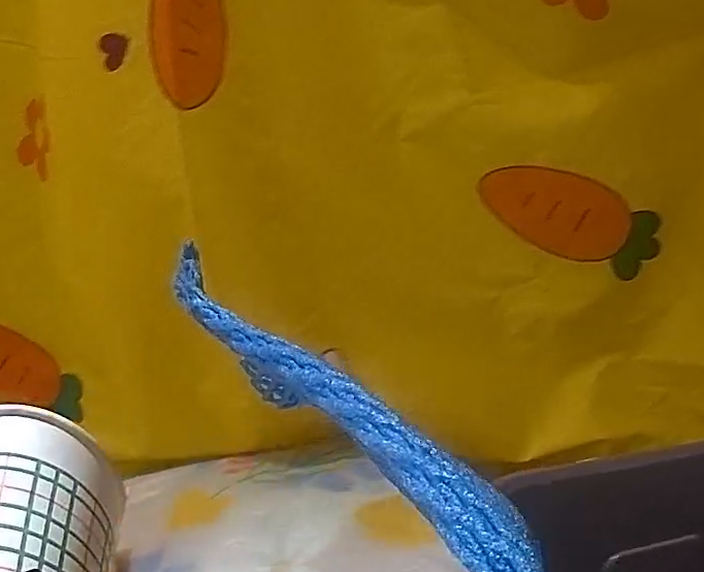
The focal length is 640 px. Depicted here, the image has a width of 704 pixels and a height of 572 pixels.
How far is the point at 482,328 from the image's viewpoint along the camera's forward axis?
55.7 centimetres

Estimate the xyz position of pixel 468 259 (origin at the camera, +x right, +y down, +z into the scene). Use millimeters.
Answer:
(102, -24, 559)

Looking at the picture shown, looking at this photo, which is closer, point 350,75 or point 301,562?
point 301,562

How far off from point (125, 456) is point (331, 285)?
275mm

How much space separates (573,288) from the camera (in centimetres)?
54.7

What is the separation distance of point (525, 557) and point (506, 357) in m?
0.485

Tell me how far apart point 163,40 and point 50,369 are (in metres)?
0.342

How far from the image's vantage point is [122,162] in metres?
0.477

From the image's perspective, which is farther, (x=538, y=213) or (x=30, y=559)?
(x=538, y=213)

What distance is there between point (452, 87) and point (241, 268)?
0.241 metres

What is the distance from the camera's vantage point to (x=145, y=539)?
0.471m

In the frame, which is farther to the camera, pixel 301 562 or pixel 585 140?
pixel 585 140

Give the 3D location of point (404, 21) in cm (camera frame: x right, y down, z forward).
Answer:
(3.5, -24.3, 54.9)

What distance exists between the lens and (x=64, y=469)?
0.169 m

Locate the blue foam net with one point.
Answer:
(404, 455)

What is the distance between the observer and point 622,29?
48.8 centimetres

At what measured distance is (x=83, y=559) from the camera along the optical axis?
153mm

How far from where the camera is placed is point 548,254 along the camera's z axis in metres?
0.548
